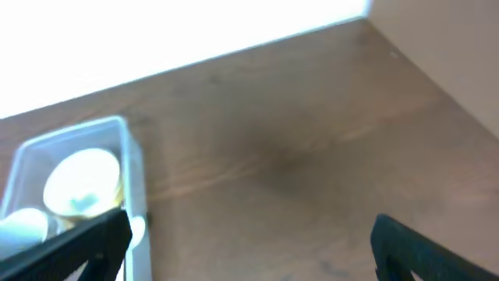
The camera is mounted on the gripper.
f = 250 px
From the fingertips, the distance to the container at (x=104, y=133) comes to 44.5 centimetres.
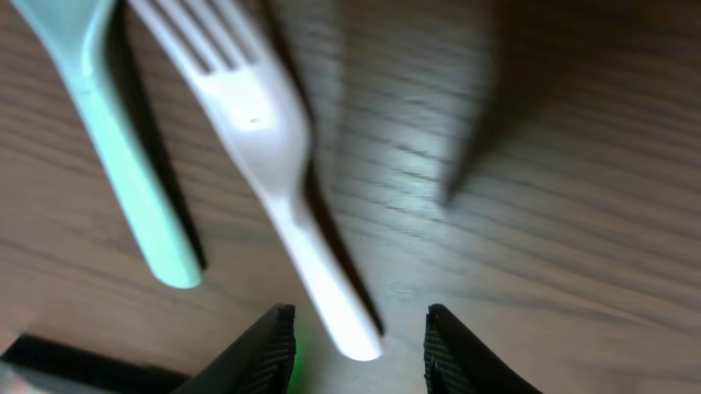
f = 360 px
From the fingertips, the distance to the teal spoon comes to 9.8 centimetres.
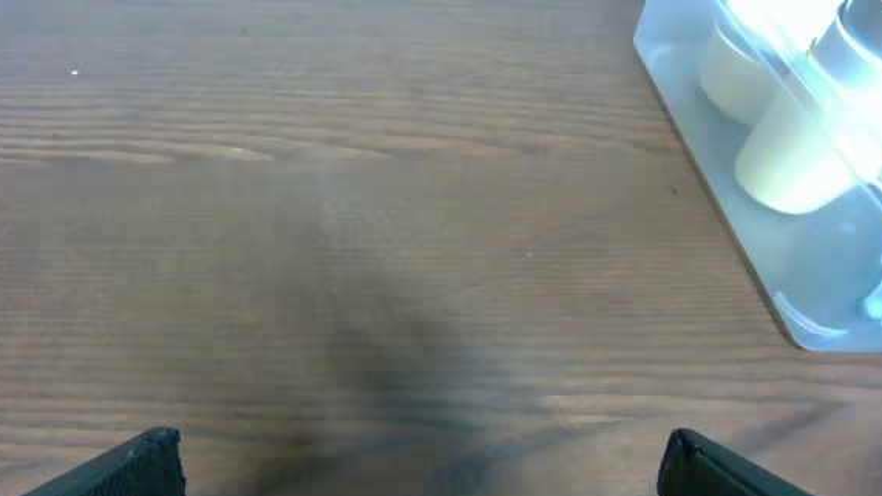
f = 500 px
From the fingertips, the distance to the container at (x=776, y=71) comes to 28.6 centimetres.
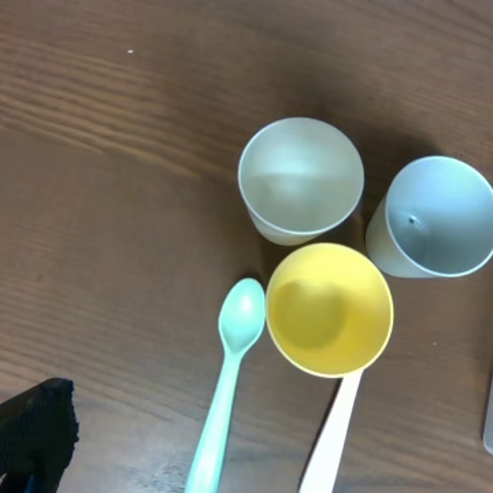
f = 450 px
From the fingertips, the distance to the spoon at (x=243, y=312) comes to 23.4 centimetres.
